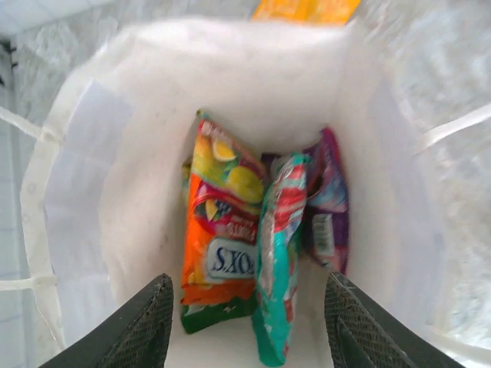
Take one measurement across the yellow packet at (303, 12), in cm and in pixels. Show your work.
Real size ≈ 13.2 cm
Opposite edges: (255, 12), (352, 12)
Apparent size = 352 - 255 = 97 px
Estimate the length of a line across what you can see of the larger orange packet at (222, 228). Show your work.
Real size ≈ 14.9 cm
Opposite edges: (215, 303), (231, 138)
Apparent size = sqrt((231 - 215)^2 + (303 - 138)^2) = 166 px
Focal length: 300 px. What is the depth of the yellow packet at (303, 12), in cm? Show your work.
Distance = focal length * real size / apparent size = 300 * 13.2 / 97 = 40.8 cm
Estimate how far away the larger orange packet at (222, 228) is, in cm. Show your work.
Distance = focal length * real size / apparent size = 300 * 14.9 / 166 = 26.9 cm
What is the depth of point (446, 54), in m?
0.383
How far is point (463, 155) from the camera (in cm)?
36.2
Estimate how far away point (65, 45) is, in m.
0.485
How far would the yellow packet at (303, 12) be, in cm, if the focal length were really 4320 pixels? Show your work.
Distance = focal length * real size / apparent size = 4320 * 13.2 / 97 = 587.9 cm
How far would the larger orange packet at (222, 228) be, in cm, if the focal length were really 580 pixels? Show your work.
Distance = focal length * real size / apparent size = 580 * 14.9 / 166 = 52.1 cm
